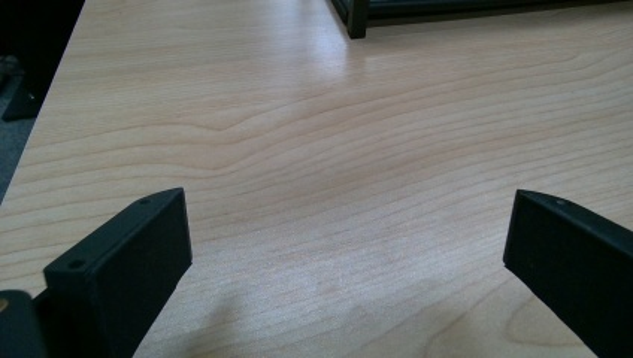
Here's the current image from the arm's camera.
The spot at 15,66 and the spot at 533,109: which of them is farther from the lens?
Answer: the spot at 15,66
How far away does the spot at 154,105 sit from the point where this was shot? Use cm. Roughly is fine. Write numbers in words.
Answer: seventeen centimetres
checking depth order, the spot at 336,36 or the spot at 575,279 nearer the camera?
Answer: the spot at 575,279
Please report the distance between the lens and the spot at 614,290. Use cm. Roughly is fine. Write numbers in words.
Answer: six centimetres
how about the spot at 627,127, is it farther than 34 centimetres from the camera
Answer: no
What's the as-the-crow-flies distance from the spot at 575,279 to the spot at 154,105? Use cm. Roughly is fine. Write numbers in words.
Answer: nineteen centimetres
